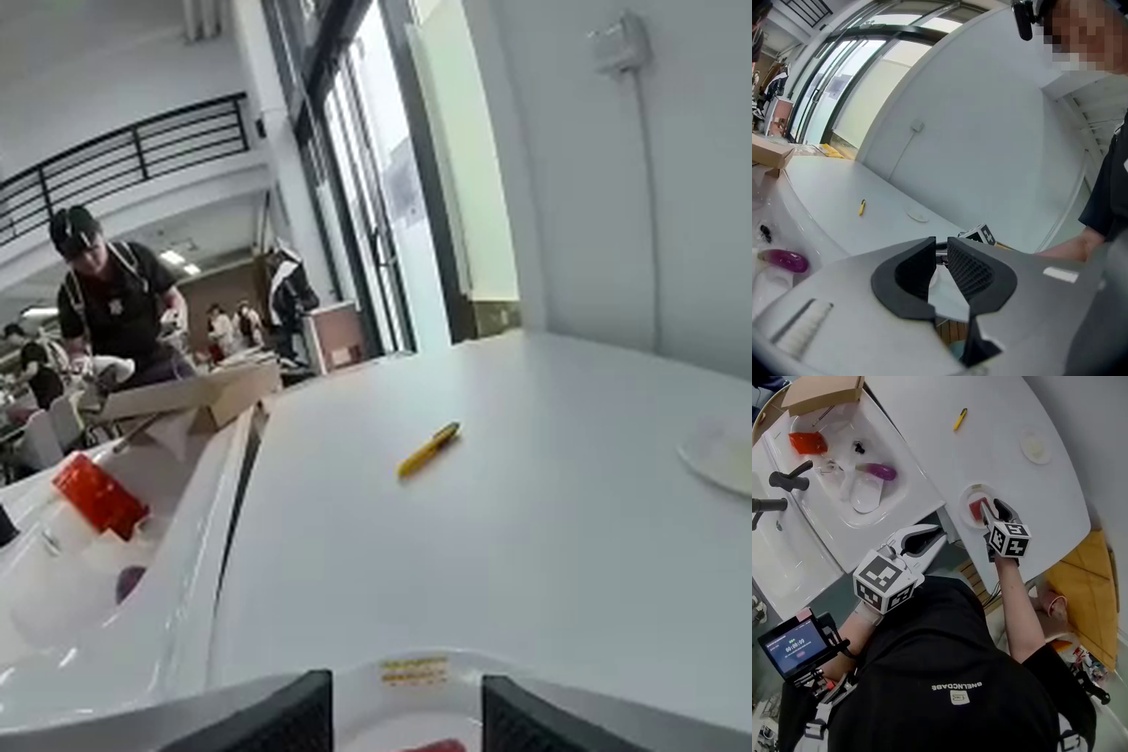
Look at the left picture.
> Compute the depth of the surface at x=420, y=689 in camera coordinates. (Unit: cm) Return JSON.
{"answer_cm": 13.9}
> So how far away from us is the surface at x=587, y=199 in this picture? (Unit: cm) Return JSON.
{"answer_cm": 67.7}
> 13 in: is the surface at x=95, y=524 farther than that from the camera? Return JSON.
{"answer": true}
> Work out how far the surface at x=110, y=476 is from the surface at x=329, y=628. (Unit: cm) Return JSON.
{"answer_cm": 60.2}
